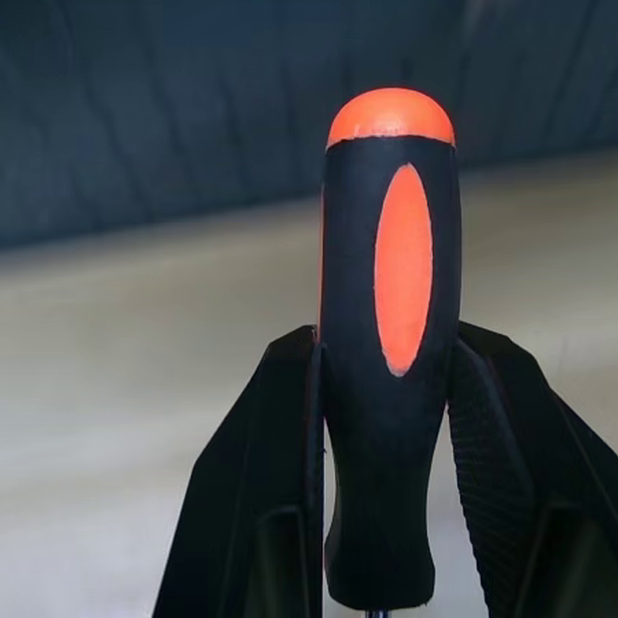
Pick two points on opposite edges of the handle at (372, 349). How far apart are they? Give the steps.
Actual size ~ 2.0 cm
Endpoints: (325, 348), (450, 351)
Apparent size = sqrt((450 - 325)**2 + (351 - 348)**2) = 125 px
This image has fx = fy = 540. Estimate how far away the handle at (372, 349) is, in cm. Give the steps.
Distance = focal length * actual size / apparent size = 540 * 2.0 / 125 = 8.6 cm
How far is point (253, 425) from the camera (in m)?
0.070
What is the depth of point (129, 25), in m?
0.186
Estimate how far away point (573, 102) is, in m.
0.243
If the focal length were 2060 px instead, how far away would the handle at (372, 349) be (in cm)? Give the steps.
Distance = focal length * actual size / apparent size = 2060 * 2.0 / 125 = 33.0 cm
